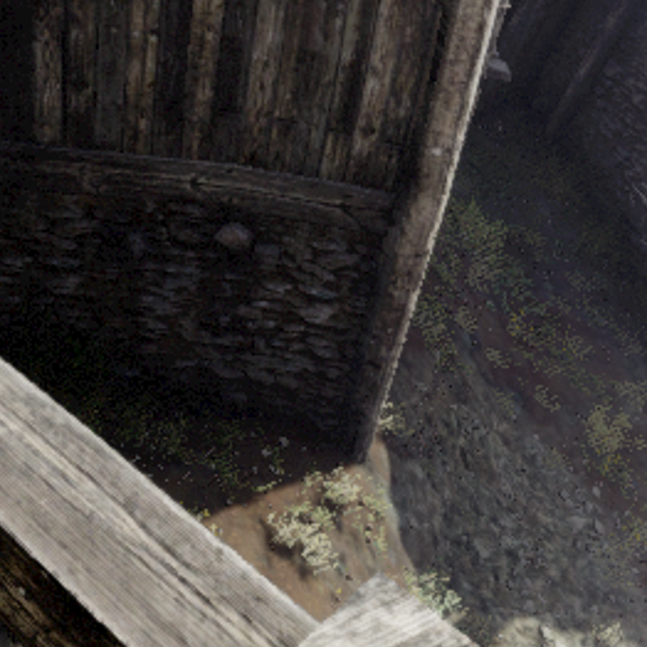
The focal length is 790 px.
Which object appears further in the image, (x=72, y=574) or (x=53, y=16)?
(x=53, y=16)

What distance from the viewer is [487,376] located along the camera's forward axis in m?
12.0

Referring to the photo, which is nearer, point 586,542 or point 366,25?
point 366,25

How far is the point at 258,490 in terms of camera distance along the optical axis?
7441 mm

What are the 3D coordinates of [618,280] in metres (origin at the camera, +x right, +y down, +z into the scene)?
(5.50, -0.80, 15.47)

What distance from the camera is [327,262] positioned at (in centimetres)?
757

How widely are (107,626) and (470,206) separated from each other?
13318 mm

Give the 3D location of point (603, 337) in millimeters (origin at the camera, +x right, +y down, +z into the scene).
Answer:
(4807, 255, 14189)

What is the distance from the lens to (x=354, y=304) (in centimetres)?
785

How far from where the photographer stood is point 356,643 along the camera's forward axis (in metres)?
0.81

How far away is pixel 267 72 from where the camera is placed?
6.44 metres

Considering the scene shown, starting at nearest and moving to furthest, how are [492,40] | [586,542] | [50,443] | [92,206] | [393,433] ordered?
[50,443]
[92,206]
[393,433]
[586,542]
[492,40]

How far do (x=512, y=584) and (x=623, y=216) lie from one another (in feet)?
29.2

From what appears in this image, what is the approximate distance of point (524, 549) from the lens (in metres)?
10.4

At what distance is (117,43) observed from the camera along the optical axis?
615cm

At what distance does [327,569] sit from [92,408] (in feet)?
8.93

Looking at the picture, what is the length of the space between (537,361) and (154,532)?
12.5 metres

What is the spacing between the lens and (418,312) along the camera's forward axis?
37.0ft

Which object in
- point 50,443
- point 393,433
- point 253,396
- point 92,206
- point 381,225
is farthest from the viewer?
point 393,433

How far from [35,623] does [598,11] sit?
19760mm

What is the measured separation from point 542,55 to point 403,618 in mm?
20508

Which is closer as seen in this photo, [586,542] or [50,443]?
[50,443]

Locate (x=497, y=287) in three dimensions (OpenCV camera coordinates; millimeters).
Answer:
(2817, -577, 13381)
